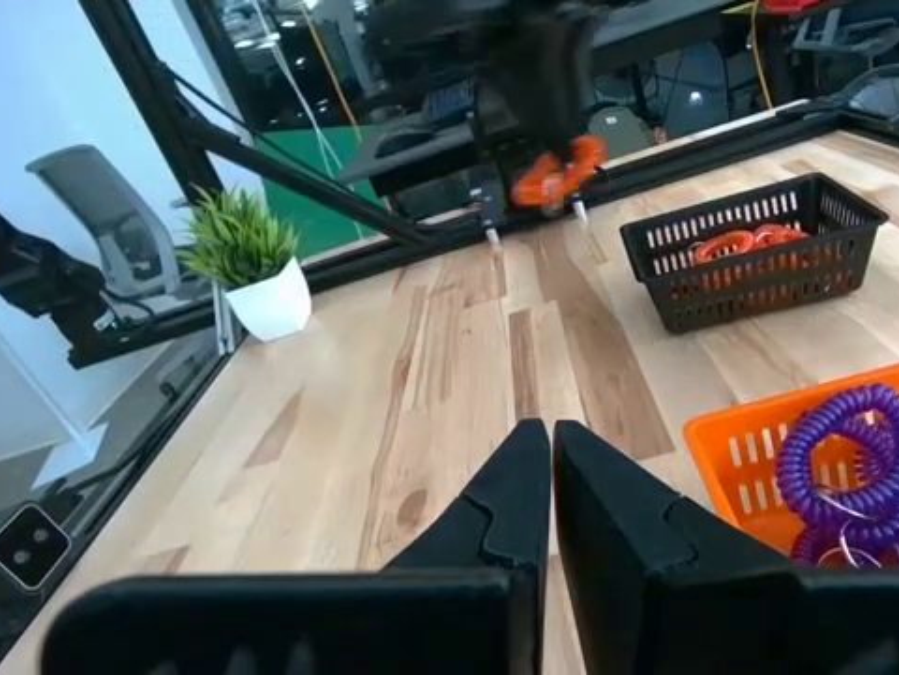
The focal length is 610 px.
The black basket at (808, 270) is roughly 5.9 inches across.
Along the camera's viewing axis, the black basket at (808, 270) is 15.5 inches out.
